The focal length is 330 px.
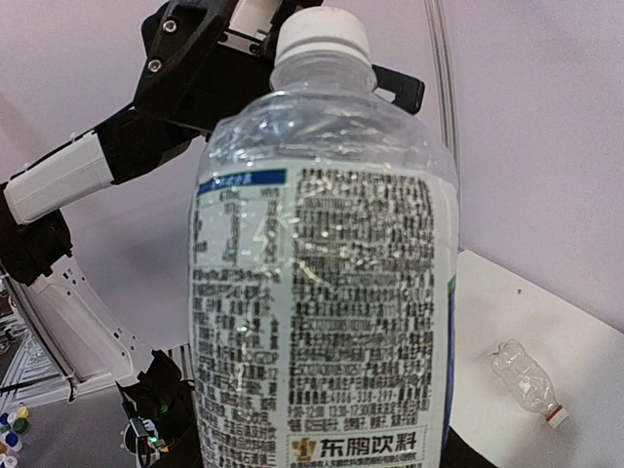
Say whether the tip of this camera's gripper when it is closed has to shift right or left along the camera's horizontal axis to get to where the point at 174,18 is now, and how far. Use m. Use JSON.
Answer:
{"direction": "left", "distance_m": 0.065}

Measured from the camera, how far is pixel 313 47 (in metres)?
0.08

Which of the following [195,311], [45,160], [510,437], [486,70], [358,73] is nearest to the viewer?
[195,311]

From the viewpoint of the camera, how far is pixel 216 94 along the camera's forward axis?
15.4cm

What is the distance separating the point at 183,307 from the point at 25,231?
40.6 cm

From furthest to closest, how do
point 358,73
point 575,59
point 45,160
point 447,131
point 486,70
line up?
point 447,131
point 486,70
point 575,59
point 45,160
point 358,73

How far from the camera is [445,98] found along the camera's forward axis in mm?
721

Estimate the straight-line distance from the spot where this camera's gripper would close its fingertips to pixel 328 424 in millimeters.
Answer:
50

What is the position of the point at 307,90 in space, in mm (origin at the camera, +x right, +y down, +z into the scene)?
(-1, -31, 68)

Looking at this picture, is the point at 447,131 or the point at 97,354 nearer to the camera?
the point at 97,354

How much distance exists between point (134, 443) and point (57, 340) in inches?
11.63

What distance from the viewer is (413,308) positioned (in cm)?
5.4

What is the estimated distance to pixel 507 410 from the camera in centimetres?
38.8

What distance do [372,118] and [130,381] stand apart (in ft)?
1.55

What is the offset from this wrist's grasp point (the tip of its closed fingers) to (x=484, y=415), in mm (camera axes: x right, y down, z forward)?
(249, 216, 301)

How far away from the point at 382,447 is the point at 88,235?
64.8 centimetres

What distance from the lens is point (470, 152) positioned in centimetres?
73.0

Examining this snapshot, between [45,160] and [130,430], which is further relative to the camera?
[130,430]

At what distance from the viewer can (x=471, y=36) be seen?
1.950 feet

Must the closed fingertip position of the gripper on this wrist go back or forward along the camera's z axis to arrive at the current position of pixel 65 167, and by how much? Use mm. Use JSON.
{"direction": "forward", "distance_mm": 158}

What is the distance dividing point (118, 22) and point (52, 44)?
0.421 feet

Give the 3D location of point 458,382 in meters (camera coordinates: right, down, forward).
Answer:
(0.234, 0.241, 0.466)

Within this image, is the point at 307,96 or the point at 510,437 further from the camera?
the point at 510,437

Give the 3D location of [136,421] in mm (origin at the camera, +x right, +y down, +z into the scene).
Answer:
(-259, 275, 384)

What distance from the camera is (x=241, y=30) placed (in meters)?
0.14

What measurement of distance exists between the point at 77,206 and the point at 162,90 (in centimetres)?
53.3

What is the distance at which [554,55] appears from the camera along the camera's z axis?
0.44m
